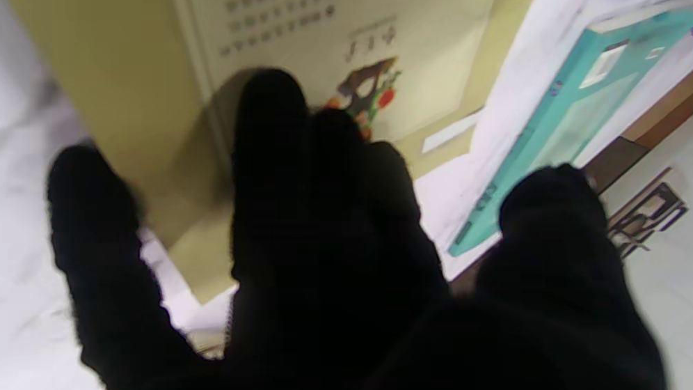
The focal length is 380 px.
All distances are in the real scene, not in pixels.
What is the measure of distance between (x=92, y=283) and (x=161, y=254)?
0.140 feet

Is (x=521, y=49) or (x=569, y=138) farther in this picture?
(x=569, y=138)

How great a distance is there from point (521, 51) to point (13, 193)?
0.678 feet

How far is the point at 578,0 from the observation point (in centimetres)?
20.1

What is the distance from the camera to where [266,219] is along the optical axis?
0.257 ft

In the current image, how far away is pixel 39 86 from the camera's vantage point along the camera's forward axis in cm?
7.0

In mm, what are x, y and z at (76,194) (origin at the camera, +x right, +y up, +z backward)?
(-59, 0, -78)

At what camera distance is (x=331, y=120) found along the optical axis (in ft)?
0.340

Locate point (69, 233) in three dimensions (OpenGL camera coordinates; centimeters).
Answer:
(-5.9, -0.8, -7.5)

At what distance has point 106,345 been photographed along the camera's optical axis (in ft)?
0.236

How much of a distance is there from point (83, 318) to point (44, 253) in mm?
31

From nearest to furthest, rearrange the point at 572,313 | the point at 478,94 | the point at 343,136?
the point at 572,313
the point at 343,136
the point at 478,94

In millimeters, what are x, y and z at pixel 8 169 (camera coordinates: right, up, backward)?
(-73, 6, -74)

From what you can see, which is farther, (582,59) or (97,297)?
(582,59)

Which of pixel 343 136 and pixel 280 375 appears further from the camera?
pixel 343 136

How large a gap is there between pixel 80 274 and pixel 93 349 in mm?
16

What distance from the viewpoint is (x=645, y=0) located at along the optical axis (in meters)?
0.275

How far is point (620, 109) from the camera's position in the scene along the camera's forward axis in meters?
0.436

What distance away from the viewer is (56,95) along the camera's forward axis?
0.239ft

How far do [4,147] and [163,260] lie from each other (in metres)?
0.059

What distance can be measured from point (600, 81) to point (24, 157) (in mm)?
347

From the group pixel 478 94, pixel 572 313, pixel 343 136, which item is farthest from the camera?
pixel 478 94

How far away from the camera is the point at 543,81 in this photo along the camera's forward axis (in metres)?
0.239
